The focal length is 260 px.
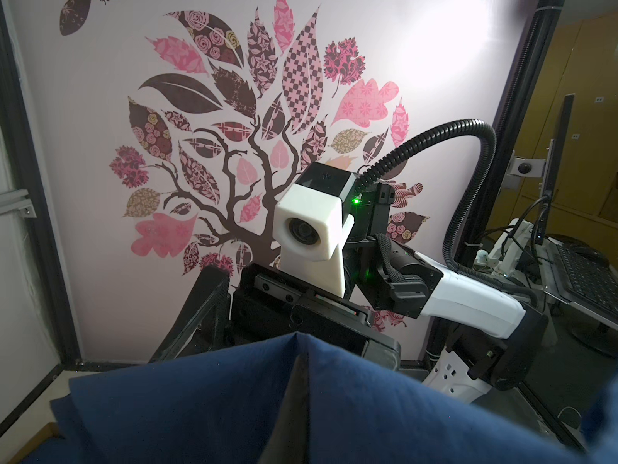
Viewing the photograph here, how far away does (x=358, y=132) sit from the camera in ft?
1.878

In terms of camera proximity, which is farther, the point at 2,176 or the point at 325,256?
the point at 2,176

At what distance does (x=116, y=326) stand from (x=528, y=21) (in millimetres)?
1194

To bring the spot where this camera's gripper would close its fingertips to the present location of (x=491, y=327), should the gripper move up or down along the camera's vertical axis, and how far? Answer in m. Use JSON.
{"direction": "down", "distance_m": 0.072}

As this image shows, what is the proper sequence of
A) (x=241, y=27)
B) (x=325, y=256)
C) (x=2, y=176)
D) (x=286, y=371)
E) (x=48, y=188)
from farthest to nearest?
(x=48, y=188) → (x=2, y=176) → (x=241, y=27) → (x=325, y=256) → (x=286, y=371)

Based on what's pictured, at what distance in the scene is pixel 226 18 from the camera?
0.481m

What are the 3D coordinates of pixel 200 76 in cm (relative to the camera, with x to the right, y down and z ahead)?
(-22.1, -29.5, 51.5)

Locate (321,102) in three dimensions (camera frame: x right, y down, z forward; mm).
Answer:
(27, -259, 545)

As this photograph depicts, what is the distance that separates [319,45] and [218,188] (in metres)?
0.356

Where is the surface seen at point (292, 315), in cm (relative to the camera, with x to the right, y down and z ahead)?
(-1.2, 5.5, 18.5)

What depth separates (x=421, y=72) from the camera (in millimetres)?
531

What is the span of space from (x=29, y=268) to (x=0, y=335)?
5.48 inches

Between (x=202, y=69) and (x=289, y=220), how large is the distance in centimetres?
51.1

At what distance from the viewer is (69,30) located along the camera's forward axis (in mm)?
475

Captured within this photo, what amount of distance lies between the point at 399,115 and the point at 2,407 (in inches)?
42.09

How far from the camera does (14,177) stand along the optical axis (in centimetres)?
54.4

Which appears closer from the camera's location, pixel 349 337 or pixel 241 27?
pixel 349 337

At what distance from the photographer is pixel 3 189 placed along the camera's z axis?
1.741 feet

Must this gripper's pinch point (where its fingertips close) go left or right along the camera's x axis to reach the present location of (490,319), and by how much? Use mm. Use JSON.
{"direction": "right", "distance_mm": 236}

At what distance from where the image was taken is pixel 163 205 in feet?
2.011

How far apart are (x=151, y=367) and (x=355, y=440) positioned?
0.089 meters

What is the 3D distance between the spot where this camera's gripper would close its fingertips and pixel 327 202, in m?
0.078

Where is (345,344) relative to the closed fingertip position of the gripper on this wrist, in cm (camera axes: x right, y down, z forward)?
(2.4, 2.2, 7.6)

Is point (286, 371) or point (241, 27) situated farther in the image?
point (241, 27)

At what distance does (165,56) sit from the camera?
49.8 cm

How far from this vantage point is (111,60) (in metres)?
0.496

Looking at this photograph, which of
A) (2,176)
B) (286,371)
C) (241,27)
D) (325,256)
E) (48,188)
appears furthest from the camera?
(48,188)
